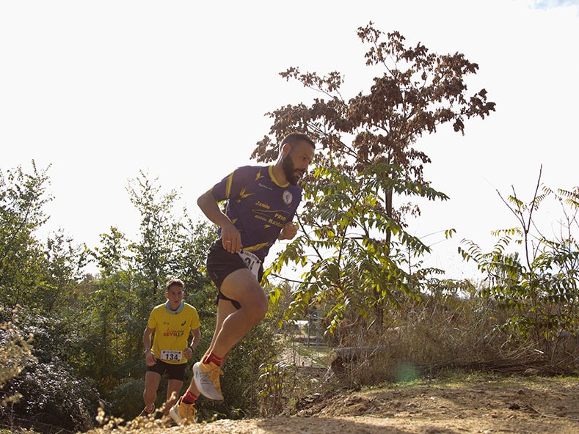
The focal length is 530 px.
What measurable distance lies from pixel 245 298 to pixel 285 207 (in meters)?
0.87

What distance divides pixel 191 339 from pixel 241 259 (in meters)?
8.58

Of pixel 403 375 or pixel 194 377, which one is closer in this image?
pixel 194 377

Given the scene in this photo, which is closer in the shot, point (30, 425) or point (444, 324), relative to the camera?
point (444, 324)

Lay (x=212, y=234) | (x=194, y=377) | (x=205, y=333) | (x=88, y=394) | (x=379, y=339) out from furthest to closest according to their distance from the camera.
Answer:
1. (x=212, y=234)
2. (x=205, y=333)
3. (x=88, y=394)
4. (x=379, y=339)
5. (x=194, y=377)

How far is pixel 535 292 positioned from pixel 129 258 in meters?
10.9

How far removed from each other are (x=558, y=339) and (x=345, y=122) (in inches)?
314

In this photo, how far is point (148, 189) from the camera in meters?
15.2

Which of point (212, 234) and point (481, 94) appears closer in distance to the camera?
point (481, 94)

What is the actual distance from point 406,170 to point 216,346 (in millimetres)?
9199

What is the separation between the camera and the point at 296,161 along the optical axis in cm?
418

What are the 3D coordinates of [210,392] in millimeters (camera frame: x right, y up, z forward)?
(-532, -1190, 3585)

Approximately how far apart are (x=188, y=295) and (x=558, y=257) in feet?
32.3

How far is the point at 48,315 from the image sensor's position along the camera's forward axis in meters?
13.3

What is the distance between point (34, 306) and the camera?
1418 centimetres

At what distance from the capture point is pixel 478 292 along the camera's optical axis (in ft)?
22.2

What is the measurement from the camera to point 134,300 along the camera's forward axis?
13379 millimetres

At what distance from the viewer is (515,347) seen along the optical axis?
6.15 m

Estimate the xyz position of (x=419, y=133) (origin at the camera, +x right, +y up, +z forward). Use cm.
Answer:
(304, 197, 1252)

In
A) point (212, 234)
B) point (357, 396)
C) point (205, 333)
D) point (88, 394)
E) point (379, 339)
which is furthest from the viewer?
point (212, 234)

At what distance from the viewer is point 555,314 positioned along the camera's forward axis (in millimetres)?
6152

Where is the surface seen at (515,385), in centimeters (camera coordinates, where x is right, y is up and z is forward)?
(206, -154, 490)

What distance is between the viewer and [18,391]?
370 inches
